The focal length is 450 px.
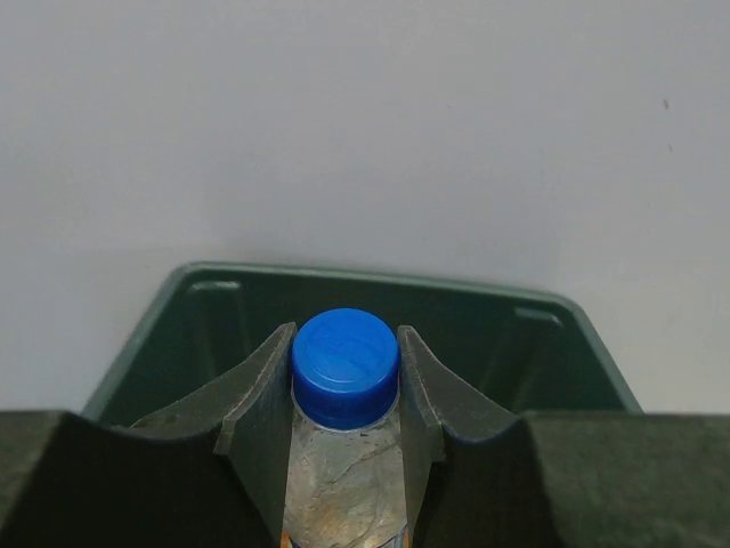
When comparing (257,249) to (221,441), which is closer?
(221,441)

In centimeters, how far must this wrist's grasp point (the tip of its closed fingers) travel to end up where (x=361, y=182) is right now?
18.8

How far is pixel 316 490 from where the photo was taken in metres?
0.135

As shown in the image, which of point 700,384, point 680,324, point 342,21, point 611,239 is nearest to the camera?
point 342,21

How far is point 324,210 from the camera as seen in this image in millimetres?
330

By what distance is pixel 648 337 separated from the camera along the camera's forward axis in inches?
14.87

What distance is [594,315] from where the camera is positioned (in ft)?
1.211

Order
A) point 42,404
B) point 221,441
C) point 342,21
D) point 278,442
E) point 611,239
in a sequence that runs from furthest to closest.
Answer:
point 42,404 → point 611,239 → point 342,21 → point 278,442 → point 221,441

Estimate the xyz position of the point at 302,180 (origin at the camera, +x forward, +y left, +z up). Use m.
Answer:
(0.317, 0.047, 0.070)

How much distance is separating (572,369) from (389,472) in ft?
0.776

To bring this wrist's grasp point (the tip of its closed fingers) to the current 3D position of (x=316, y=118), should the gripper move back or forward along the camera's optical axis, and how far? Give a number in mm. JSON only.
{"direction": "forward", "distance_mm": 142}

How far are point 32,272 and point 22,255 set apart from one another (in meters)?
0.017

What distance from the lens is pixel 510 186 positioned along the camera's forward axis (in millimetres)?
311

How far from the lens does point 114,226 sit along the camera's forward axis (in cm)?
34.3

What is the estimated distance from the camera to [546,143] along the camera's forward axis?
292mm

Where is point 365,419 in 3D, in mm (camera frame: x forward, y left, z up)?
(118, 1, -37)

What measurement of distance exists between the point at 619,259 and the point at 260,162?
0.903 feet

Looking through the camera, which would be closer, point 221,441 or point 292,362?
point 221,441

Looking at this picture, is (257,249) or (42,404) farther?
(42,404)

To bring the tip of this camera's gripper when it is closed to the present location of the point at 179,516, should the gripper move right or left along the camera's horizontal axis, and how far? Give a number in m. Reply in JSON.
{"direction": "left", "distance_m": 0.018}

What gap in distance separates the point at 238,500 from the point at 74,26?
0.307m

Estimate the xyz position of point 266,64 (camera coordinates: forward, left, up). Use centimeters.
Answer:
(27.3, 6.3, 13.2)

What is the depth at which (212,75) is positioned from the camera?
10.95 inches

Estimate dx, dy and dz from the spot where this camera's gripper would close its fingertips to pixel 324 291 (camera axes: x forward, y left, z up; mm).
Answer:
(198, 28, 9)

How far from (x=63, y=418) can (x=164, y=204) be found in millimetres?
326

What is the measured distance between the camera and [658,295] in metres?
0.353
